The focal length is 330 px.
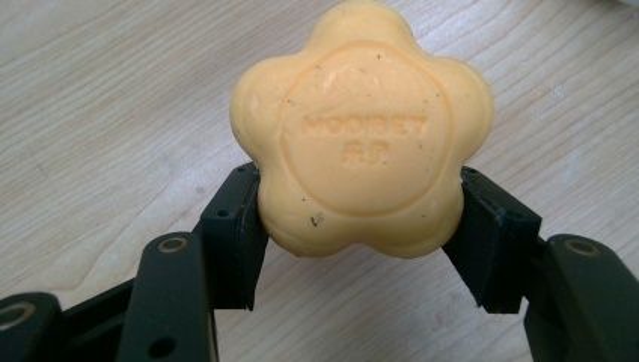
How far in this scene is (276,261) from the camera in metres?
0.14

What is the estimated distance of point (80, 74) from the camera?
0.456 ft

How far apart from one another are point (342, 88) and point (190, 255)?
0.144ft

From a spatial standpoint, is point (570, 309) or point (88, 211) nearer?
point (570, 309)

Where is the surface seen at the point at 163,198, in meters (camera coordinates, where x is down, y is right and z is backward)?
(0.007, -0.066, -0.139)

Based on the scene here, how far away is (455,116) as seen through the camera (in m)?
0.06

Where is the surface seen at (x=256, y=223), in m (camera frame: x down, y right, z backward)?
(0.010, -0.015, -0.080)

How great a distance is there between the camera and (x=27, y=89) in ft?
0.46

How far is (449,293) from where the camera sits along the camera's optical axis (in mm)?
133

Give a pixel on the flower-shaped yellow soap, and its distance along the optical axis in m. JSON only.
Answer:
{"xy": [362, 131], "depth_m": 0.063}

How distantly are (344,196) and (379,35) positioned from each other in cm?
3.3

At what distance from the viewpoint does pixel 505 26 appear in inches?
5.17

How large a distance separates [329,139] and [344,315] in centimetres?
9.7

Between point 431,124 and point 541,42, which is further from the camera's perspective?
point 541,42

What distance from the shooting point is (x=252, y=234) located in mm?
76

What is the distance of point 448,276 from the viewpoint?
13.3 cm

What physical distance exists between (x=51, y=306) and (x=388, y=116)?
68 millimetres
